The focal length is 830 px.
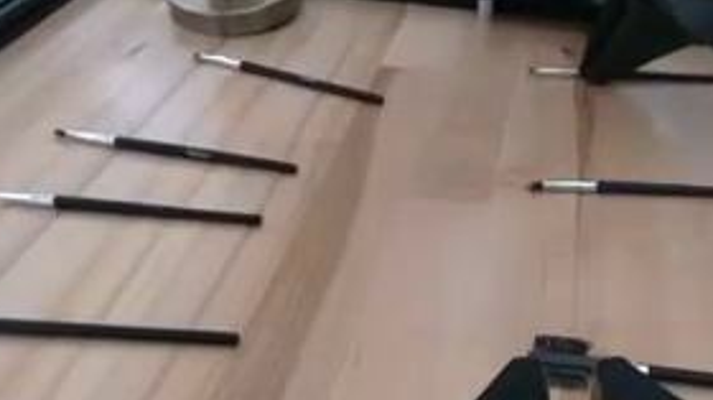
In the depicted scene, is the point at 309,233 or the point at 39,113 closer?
the point at 309,233

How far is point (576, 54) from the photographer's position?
1.931 ft

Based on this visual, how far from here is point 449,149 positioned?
19.01 inches

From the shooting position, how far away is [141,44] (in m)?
0.60

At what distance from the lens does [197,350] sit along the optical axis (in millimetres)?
355

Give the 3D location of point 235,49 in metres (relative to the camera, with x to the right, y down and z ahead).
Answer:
(-0.079, -0.102, 0.596)

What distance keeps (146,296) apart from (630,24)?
0.33m

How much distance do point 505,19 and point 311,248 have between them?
1.035ft

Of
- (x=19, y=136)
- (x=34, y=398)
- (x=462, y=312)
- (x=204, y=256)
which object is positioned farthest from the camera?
(x=19, y=136)

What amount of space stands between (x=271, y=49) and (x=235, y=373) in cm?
30.7

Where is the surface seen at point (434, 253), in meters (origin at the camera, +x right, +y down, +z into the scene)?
(0.039, 0.026, 0.403)

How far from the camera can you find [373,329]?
0.36 metres

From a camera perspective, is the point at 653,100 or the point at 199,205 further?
the point at 653,100

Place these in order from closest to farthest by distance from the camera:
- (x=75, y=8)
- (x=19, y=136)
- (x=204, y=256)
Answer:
(x=204, y=256)
(x=19, y=136)
(x=75, y=8)

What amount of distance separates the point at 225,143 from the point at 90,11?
0.731 feet

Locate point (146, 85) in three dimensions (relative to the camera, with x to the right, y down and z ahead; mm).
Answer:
(-128, -71, 554)

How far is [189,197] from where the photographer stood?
1.473ft

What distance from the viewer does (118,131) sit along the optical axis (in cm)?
50.6

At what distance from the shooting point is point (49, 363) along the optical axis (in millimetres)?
353

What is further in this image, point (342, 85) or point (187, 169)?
point (342, 85)

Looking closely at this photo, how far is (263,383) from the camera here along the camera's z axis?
1.107 ft

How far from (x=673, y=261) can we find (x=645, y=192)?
61mm

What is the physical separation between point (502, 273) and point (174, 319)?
0.15 m
